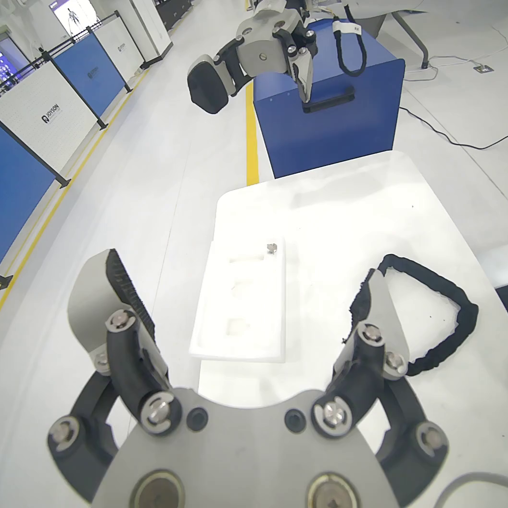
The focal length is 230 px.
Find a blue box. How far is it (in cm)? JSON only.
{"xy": [300, 142], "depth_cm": 73.4}
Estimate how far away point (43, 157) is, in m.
2.638
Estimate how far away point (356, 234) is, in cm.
56.2
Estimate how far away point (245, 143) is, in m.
2.035
